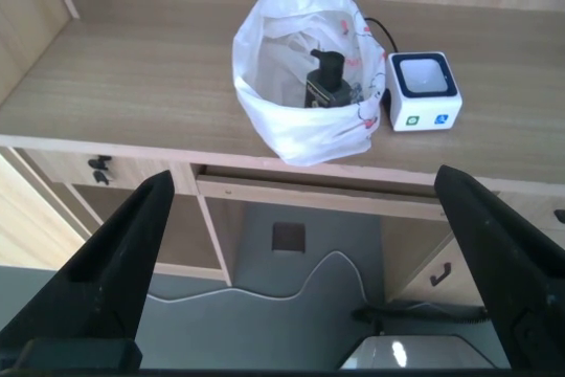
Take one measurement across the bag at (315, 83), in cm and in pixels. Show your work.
Real size ~ 20.8 cm
Endpoints: (233, 83), (385, 83)
Size in the image = 385 - 233 = 152 px
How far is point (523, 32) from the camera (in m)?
0.699
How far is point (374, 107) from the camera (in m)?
0.461
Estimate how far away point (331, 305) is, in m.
1.092
